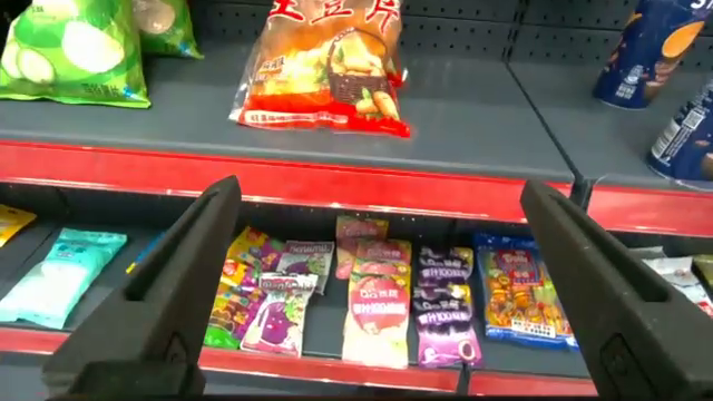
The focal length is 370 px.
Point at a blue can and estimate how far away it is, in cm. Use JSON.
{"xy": [664, 26], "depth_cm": 38.8}
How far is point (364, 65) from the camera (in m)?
0.355
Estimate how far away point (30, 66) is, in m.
0.378
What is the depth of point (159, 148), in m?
0.345
